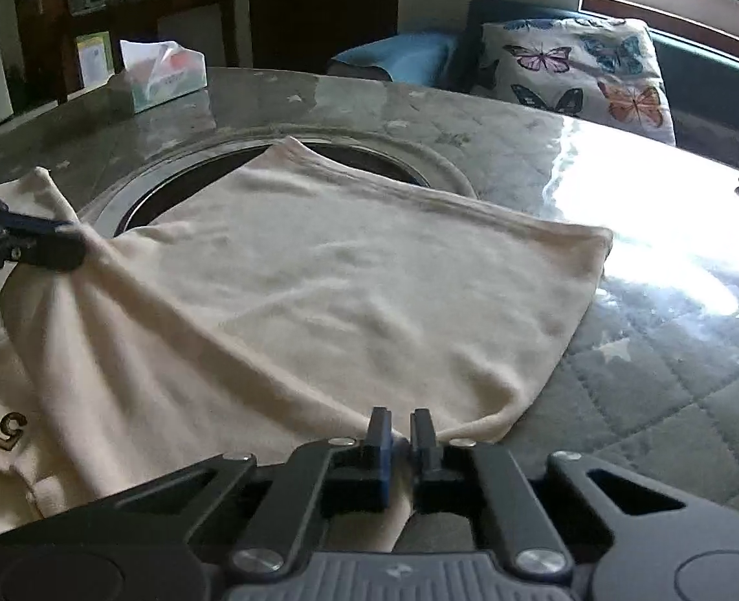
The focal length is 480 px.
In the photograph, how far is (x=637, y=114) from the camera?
1.228 meters

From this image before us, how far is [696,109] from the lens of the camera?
4.327ft

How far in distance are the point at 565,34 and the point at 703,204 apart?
1.279 meters

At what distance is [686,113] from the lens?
1.344m

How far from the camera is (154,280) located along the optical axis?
27.4 cm

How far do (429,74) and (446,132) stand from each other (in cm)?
113.7

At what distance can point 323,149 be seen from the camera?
0.426 meters

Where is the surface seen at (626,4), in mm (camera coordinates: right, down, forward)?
(1071, -1278, 1557)

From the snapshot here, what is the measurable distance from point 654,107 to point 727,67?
412 mm

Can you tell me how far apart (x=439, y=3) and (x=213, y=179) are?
1.771 metres

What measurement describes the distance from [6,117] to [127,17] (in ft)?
5.926

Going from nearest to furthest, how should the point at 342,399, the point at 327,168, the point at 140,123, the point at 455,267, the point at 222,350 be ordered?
the point at 222,350 → the point at 342,399 → the point at 455,267 → the point at 327,168 → the point at 140,123

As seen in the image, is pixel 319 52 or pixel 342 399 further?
pixel 319 52

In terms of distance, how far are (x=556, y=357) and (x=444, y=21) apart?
1.924m

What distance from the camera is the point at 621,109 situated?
1.234m

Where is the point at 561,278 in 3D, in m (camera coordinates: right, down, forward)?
(0.115, -0.014, 0.274)

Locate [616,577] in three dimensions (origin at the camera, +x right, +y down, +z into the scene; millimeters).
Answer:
(32, 37, 50)

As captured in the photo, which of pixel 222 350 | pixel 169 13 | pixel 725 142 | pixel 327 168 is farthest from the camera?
pixel 169 13

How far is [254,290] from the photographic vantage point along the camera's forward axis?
269 millimetres

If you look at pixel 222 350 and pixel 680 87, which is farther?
pixel 680 87

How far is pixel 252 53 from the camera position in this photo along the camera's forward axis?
2243 millimetres

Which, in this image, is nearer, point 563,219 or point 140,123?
point 563,219

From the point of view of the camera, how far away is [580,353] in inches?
8.97
